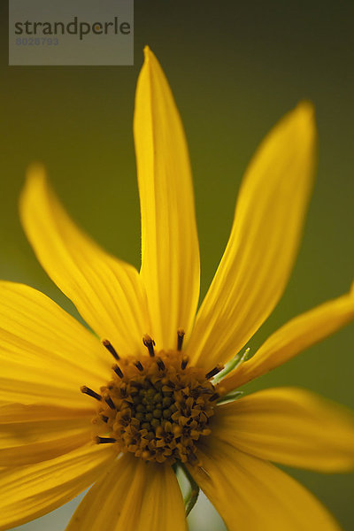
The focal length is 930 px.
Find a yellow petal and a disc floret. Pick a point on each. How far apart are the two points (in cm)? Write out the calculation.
Yellow petal: at (165, 209), depth: about 9.6 cm
Disc floret: at (157, 406), depth: about 9.5 cm
Difference across the image: about 2.0 cm
Depth difference = 9.6 - 9.5 = 0.1 cm
Straight-line distance = sqrt(difference across the image^2 + depth difference^2) = sqrt(2.0^2 + 0.1^2) = 2.0 cm
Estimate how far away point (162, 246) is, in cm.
9.7
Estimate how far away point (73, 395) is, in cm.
9.8
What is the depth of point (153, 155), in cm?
9.5
